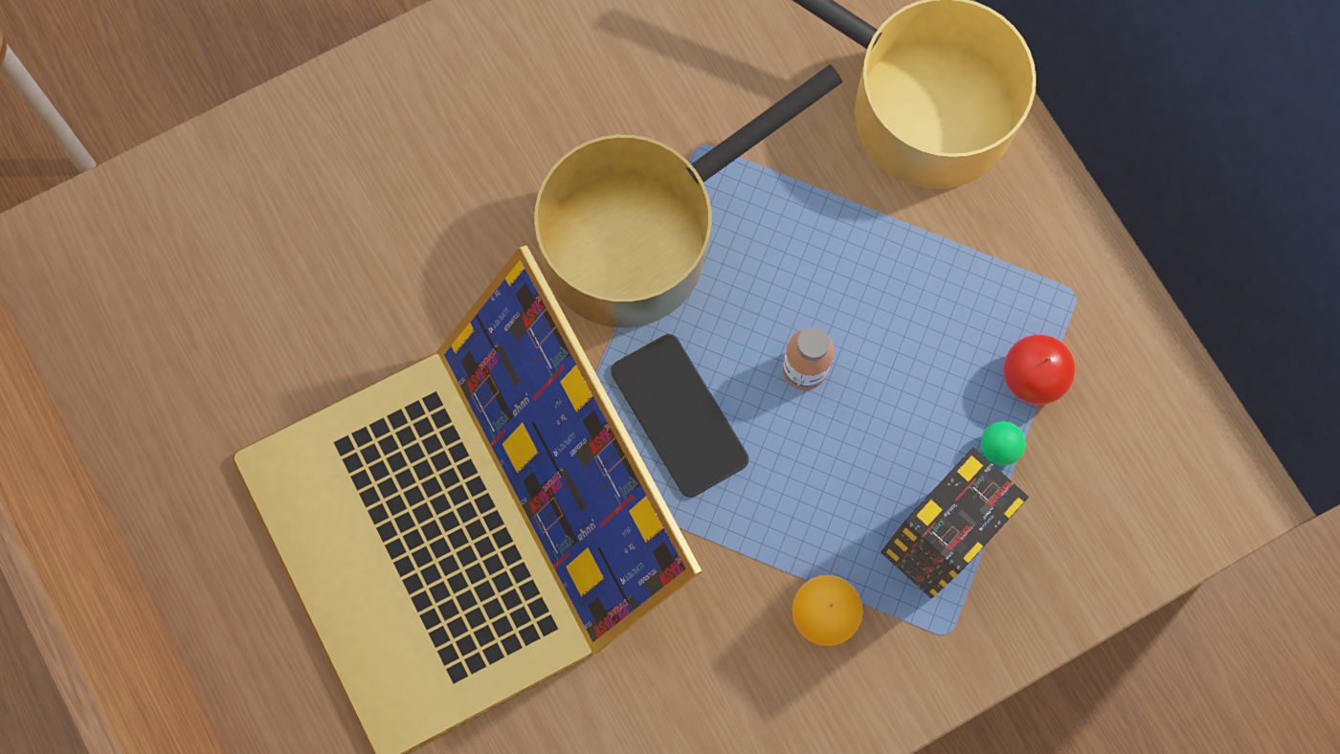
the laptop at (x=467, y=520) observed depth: 178 centimetres
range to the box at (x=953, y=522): 164 centimetres
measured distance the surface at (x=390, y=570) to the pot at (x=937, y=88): 74 centimetres
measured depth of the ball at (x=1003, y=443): 178 centimetres
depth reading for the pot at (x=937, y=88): 192 centimetres
